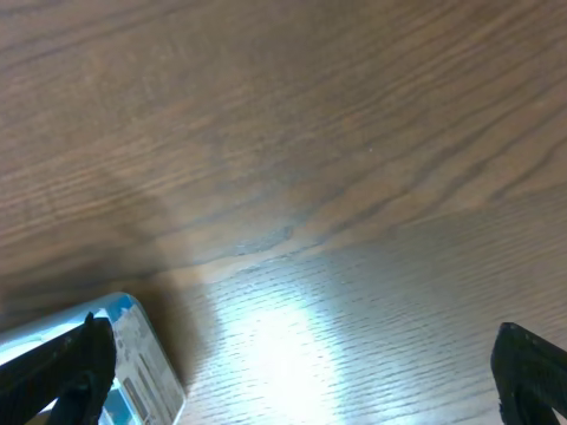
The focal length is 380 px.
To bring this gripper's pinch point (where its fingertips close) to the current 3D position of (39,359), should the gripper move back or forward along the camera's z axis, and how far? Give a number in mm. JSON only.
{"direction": "back", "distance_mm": 22}

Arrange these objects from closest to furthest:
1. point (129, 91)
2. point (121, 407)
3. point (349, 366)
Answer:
point (121, 407)
point (129, 91)
point (349, 366)

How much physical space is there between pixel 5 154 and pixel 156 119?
121 millimetres

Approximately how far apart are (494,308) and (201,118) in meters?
0.254

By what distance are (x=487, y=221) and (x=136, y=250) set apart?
25.9 centimetres

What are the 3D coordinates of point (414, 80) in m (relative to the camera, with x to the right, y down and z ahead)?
(0.088, -0.088, 0.251)

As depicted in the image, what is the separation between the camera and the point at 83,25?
0.269m

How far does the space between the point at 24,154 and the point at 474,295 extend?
1.148ft

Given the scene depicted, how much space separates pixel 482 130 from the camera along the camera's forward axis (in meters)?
0.252

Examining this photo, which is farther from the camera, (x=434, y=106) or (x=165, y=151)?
(x=165, y=151)

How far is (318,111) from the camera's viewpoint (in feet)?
0.860

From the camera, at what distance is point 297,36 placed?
254mm

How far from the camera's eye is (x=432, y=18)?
0.795 feet

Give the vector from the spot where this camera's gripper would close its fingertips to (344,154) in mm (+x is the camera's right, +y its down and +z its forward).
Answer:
(38, -75, 171)

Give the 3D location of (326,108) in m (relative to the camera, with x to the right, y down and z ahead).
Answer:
(0.030, -0.072, 0.261)

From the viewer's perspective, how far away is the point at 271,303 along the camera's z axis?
0.294 m

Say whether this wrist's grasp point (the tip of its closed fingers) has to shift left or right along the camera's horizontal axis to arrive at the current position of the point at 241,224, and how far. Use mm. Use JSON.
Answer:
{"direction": "left", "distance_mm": 35}

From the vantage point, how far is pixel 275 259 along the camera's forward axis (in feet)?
0.939

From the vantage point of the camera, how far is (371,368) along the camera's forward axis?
295 mm

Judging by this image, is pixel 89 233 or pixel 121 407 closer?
pixel 121 407

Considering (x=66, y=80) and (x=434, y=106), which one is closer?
(x=434, y=106)

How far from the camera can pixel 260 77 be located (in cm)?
26.2

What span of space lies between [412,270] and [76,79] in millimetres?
278

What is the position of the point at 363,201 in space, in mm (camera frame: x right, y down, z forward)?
(57, -8, 270)

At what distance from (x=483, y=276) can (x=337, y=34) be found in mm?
199

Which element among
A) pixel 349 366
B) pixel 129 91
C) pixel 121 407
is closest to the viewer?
pixel 121 407

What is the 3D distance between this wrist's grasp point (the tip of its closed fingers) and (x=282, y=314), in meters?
0.204
